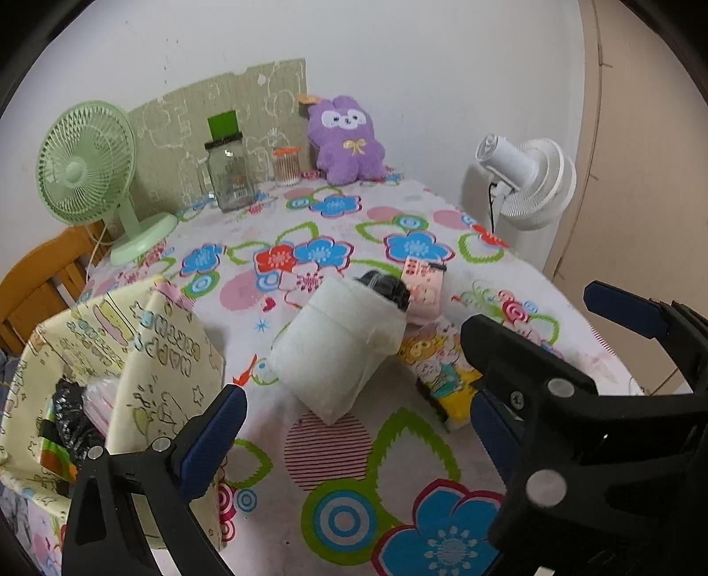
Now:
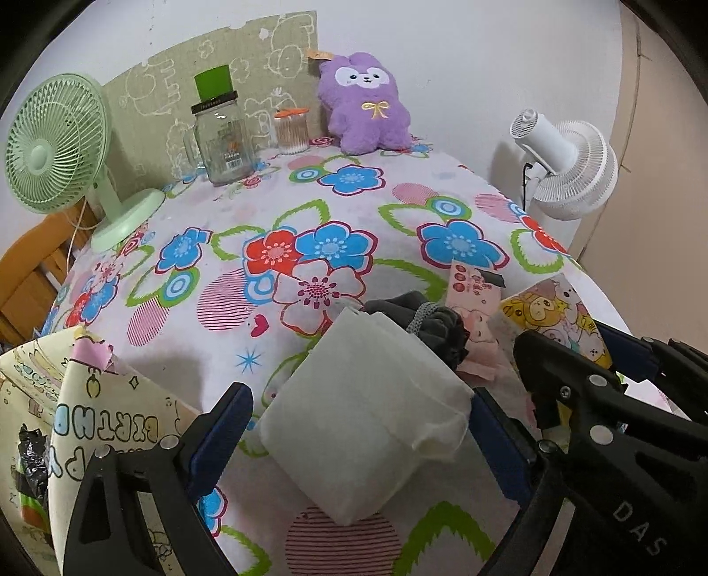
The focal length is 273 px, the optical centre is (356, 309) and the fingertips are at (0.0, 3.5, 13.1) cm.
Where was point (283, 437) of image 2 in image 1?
[287, 357]
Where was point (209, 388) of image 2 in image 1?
[231, 346]
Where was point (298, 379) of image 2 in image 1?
[296, 321]
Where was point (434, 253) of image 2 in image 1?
[395, 253]
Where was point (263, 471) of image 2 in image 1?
[271, 393]
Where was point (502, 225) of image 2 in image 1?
[453, 232]
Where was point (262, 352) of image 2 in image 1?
[271, 320]
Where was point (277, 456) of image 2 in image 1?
[282, 376]
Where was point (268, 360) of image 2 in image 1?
[275, 325]
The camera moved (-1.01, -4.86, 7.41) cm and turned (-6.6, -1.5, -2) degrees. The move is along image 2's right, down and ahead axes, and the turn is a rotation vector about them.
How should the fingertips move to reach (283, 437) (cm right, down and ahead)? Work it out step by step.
Match in image 1: (287, 357)
Lens distortion: too large to triangulate
Estimated depth ≈ 11.2 cm
Right of the camera ≈ -3.3 cm
Down from the camera ≈ 5.8 cm
From the fingertips = (right, down, depth) - fingertips = (-3.3, 5.8, 11.2) - (0.0, 3.5, 13.1) = (-3.3, 2.3, -1.9) cm
Between the fingers? no
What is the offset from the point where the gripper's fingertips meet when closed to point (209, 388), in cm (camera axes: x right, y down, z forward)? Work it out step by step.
Match in image 1: (231, 346)
Lens distortion: too large to triangulate
Estimated depth ≈ 15.3 cm
Right of the camera ≈ -9.6 cm
Down from the camera ≈ 5.1 cm
From the fingertips = (right, down, depth) - fingertips = (-9.6, 5.1, 15.3) - (0.0, 3.5, 13.1) = (-9.6, 1.6, 2.2) cm
Between the fingers? no
